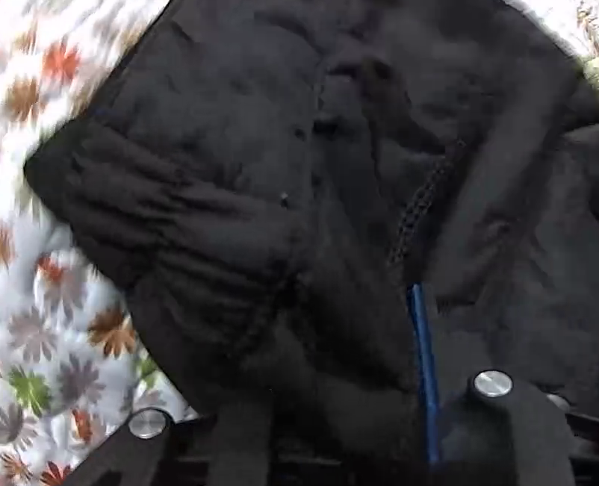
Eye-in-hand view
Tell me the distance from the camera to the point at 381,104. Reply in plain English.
The camera is separated from the point at 381,104 by 10.7 cm.

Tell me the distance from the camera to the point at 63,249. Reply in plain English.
The camera is separated from the point at 63,249 by 10.8 cm.

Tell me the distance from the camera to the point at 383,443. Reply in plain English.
The camera is separated from the point at 383,443 by 10.5 cm.

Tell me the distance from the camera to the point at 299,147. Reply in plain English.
The camera is separated from the point at 299,147 by 9.2 cm.

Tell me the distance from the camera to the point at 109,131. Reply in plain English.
The camera is separated from the point at 109,131 by 8.1 cm.

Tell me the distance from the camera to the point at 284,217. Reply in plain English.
The camera is separated from the point at 284,217 by 8.6 cm.

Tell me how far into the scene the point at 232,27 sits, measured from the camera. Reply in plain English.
The picture puts the point at 232,27 at a depth of 9.1 cm.

